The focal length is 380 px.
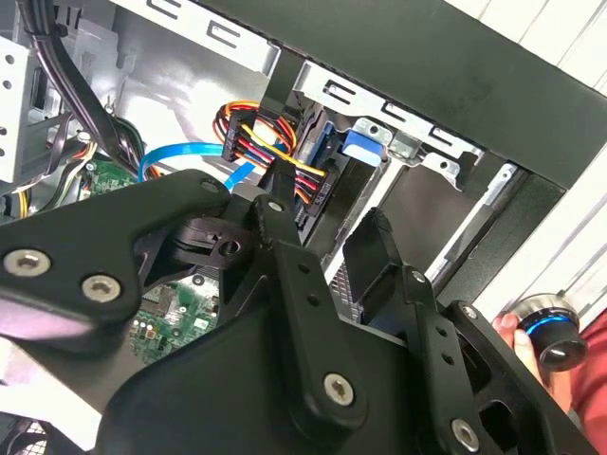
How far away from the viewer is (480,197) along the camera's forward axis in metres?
0.162

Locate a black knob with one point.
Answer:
(552, 336)

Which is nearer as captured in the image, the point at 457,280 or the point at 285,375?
the point at 285,375

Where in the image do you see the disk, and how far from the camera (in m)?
(362, 142), 0.162 m

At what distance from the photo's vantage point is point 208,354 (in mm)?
65

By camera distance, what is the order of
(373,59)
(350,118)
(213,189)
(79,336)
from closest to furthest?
(79,336), (213,189), (373,59), (350,118)

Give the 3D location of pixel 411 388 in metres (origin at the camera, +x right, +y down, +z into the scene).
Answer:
(0.023, 0.034, 0.079)

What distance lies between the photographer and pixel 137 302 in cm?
6.5

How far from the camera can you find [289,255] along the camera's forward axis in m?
0.090

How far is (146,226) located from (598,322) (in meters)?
0.551

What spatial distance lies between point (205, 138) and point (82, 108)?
0.138 m

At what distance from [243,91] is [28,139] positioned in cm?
15.3

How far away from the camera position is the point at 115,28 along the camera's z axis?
0.928 feet

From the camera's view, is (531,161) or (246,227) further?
(531,161)

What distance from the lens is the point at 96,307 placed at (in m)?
0.060

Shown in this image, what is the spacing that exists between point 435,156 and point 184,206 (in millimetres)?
117

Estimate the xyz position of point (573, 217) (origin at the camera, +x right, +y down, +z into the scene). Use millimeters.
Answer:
(260, -8, 356)

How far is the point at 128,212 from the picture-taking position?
0.268ft

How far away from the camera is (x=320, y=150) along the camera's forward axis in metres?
0.178
